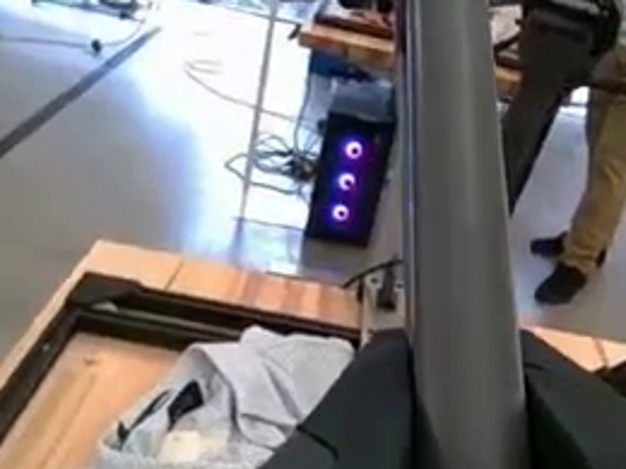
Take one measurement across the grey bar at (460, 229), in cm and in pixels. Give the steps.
Real size ≈ 1.2 cm
Edges: (406, 232), (507, 228)
Apparent size = √((507 - 406)² + (232 - 228)²) = 101 px
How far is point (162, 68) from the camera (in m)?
4.333
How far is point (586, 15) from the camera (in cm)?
41.1
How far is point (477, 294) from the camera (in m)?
0.090
